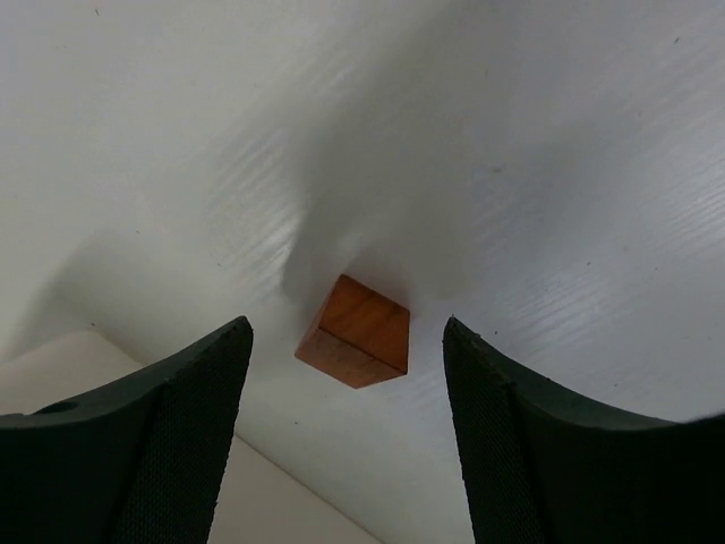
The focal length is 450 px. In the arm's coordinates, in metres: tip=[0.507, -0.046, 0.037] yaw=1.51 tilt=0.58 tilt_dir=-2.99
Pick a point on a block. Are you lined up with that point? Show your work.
Block: at (356, 339)
Spot straight below the gripper: (346, 321)
Error right in the picture ≈ 0.003 m
Error up in the picture ≈ -0.006 m
Picture right, in the arm's axes = (cos(yaw), sin(yaw)) = (cos(1.51), sin(1.51)) = (0.061, 0.998)
Picture up, in the arm's axes = (-sin(yaw), cos(yaw)) = (-0.998, 0.061)
Move = error right × picture right + error up × picture up = 0.003 × (0.061, 0.998) + (-0.006) × (-0.998, 0.061) = (0.006, 0.003) m
Target = tip + move = (0.507, -0.046) + (0.006, 0.003) = (0.513, -0.043) m
Length of the move = √(0.006² + 0.003²) = 0.007 m
Lined up (within 0.02 m)? 0.007 < 0.02, so yes
